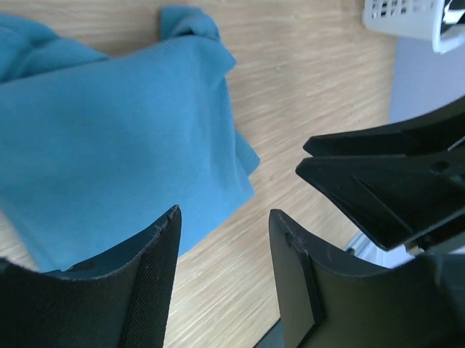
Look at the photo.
Picture the gripper moving 600 mm forward the way it points: would its fingertips end up past the basket at <409, 18>?

Yes.

In the picture, does the path from the basket at <409, 18> to the teal cloth at <110, 141> go down or up?

Down.

Gripper to the right of the teal cloth at <110, 141>?

Yes.

right or left: where does the teal cloth at <110, 141> have to go to get to the basket at <409, 18>?

Right.

Seen from the camera, does the basket at <409, 18> have to move closer or farther to get over to the teal cloth at <110, 141>?

Closer.

